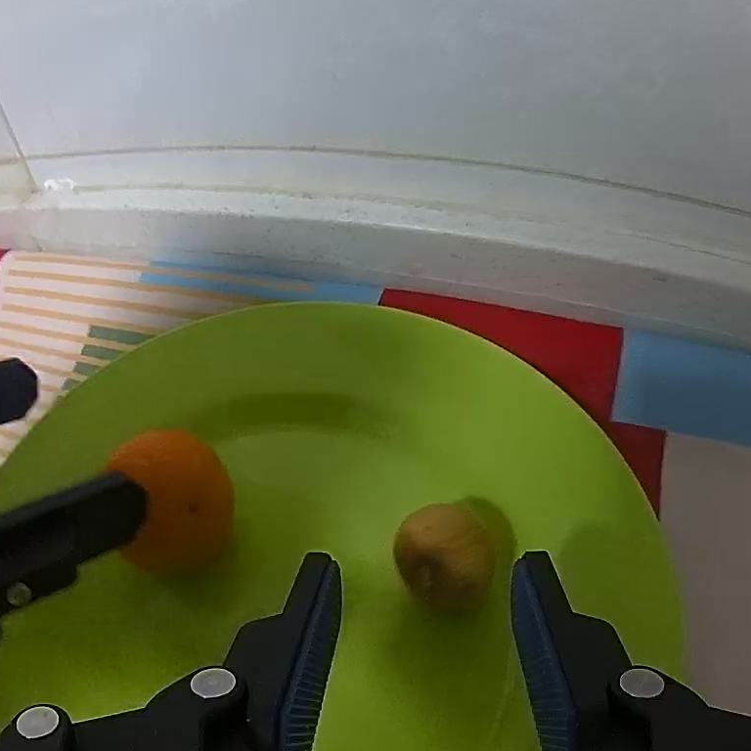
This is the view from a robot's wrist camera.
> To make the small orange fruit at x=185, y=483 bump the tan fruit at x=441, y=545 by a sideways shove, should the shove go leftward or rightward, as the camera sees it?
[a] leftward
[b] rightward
b
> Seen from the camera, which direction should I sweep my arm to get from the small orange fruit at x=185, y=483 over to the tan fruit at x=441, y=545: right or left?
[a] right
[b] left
a
